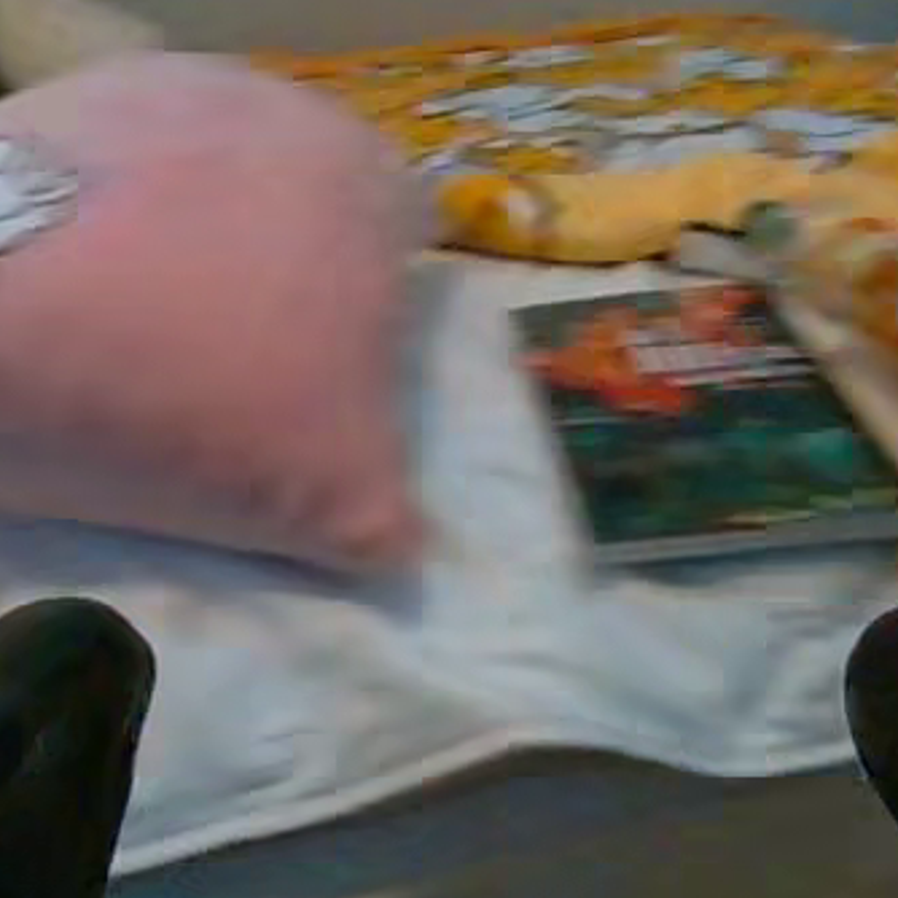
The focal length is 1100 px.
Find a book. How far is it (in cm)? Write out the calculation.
Location: (708, 423)
Endpoints: (563, 456), (838, 395)
Size in pixels = √((838 - 563)² + (456 - 395)²) = 282 px
Real size ≈ 12.9 cm
Distance from the camera = focal length · real size / size in pixels = 1100 · 12.9 / 282 = 50.3 cm
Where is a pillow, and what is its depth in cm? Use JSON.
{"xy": [73, 310], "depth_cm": 37.0}
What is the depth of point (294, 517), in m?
0.386
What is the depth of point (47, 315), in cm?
36.9
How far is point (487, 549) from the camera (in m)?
0.436
